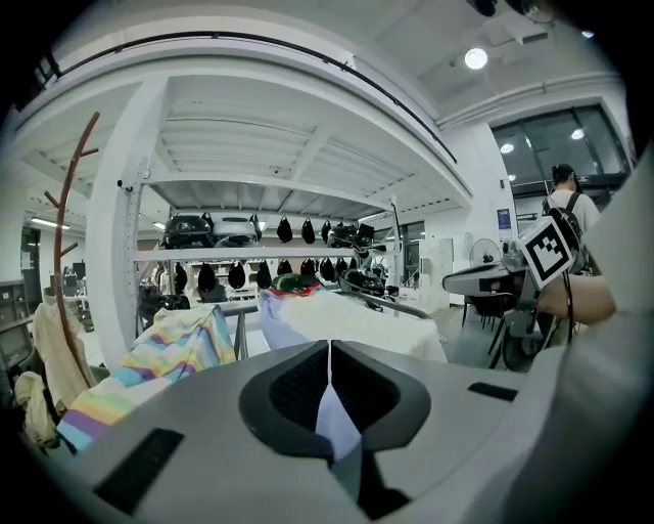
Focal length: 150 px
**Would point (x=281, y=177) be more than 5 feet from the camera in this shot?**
yep

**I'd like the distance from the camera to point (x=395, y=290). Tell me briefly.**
Close to 4.2 feet.

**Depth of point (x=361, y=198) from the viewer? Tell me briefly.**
Point (x=361, y=198) sits about 3.9 feet away.

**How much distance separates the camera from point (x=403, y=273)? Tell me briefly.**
16.8 feet.

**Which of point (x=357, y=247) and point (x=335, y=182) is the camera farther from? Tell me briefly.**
Point (x=335, y=182), it's more distant.

